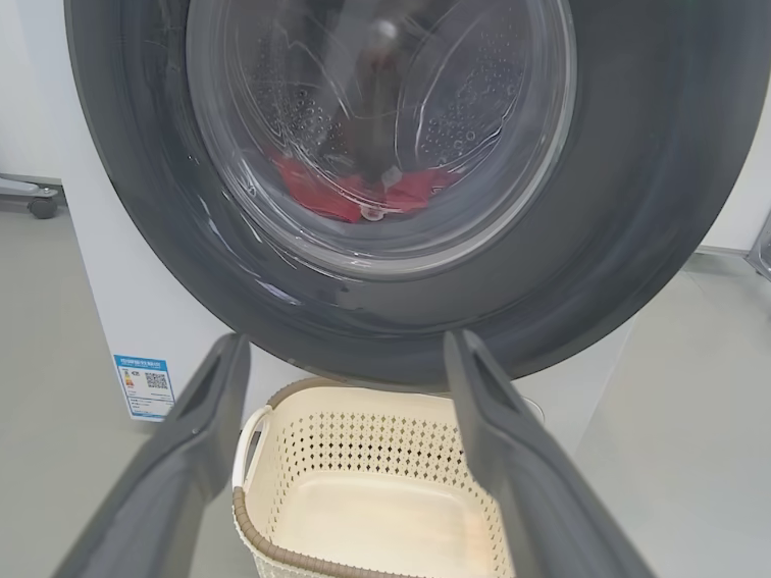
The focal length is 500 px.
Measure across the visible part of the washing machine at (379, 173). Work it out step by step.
Actual size ≈ 54.1 cm
Edges: (63, 173), (736, 173)
Apparent size = 736 − 63 = 673 px
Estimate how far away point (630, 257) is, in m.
0.357
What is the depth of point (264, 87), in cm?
46.0
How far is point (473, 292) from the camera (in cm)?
45.1
